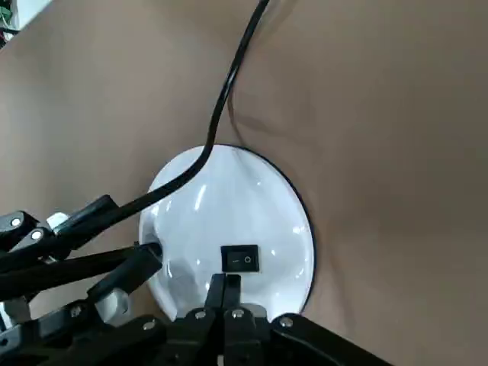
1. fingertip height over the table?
38 mm
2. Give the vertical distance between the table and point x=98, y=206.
62 mm
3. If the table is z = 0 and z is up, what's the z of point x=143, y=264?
46 mm
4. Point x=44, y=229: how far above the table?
84 mm
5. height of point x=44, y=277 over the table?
91 mm
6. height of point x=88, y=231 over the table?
71 mm
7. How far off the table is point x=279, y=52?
0 mm
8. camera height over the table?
168 mm
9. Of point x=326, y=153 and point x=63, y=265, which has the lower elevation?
point x=326, y=153
